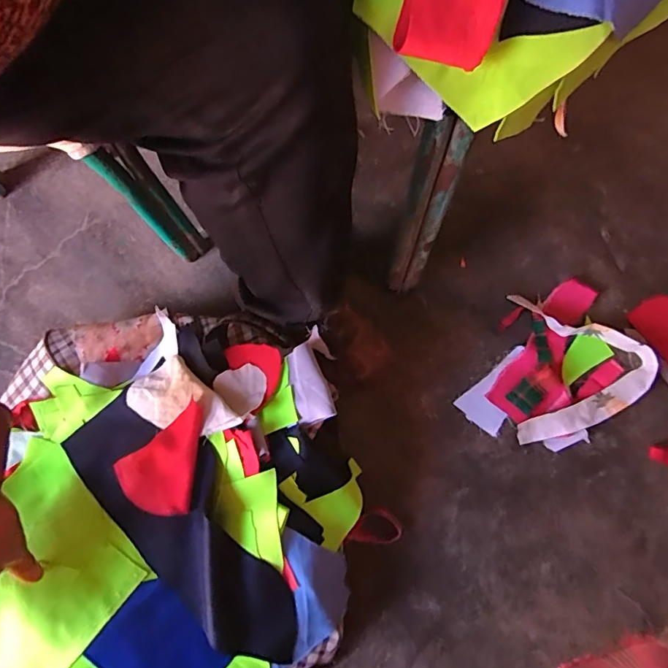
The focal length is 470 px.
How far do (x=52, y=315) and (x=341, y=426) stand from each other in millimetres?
438

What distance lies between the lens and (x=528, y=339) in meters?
0.63

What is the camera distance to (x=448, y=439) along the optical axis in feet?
2.02

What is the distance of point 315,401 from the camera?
497 mm

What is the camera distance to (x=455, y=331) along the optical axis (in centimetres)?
63.8

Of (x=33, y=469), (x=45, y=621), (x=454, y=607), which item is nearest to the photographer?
(x=45, y=621)

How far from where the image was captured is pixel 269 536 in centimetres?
48.2

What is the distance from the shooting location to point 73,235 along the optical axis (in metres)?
0.66

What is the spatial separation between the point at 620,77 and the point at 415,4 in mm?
707

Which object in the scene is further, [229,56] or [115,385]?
[115,385]

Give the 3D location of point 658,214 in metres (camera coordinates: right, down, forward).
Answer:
(0.456, -0.170, 0.673)

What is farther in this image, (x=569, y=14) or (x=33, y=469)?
(x=33, y=469)

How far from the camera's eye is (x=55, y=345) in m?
0.55

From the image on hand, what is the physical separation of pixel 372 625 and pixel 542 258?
51.4 cm

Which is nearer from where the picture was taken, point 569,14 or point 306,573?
point 569,14

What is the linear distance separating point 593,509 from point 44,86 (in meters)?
0.69

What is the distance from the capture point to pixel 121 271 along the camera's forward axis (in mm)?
657

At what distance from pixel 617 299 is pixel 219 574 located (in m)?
0.60

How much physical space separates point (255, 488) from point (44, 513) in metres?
0.22

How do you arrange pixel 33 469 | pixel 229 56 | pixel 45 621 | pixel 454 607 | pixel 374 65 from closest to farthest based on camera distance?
pixel 229 56 → pixel 374 65 → pixel 45 621 → pixel 33 469 → pixel 454 607

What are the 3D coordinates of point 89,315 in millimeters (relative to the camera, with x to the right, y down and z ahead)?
(-345, -26, 642)

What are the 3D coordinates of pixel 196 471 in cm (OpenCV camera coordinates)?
(-14.9, 14.7, 50.5)

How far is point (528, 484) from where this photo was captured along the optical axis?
0.61m
